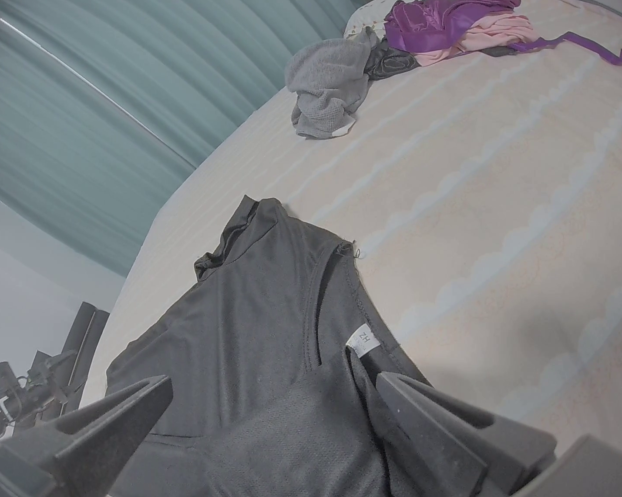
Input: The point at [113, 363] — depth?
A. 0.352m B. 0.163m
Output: A. 0.352m
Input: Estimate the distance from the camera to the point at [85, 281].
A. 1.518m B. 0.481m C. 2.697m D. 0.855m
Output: A. 1.518m
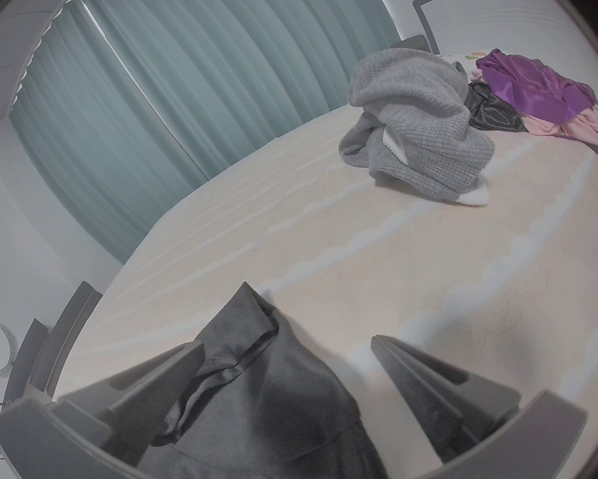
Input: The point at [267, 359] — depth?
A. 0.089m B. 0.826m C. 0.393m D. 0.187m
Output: A. 0.089m
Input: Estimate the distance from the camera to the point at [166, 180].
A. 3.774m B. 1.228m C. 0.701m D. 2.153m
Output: B. 1.228m
